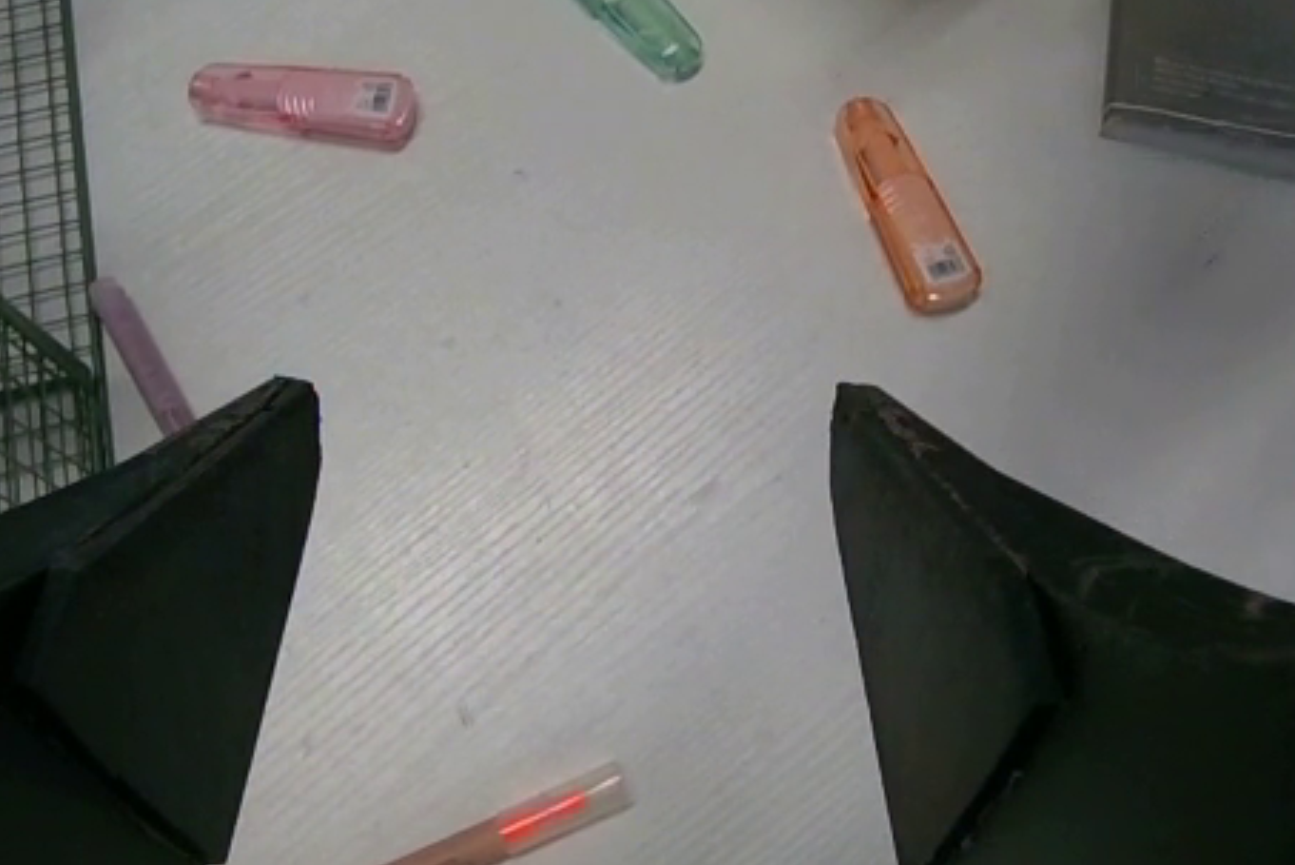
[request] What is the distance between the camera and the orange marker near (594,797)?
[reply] 0.330m.
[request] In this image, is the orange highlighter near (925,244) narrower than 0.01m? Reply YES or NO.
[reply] NO.
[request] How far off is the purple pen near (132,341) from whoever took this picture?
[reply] 0.383m.
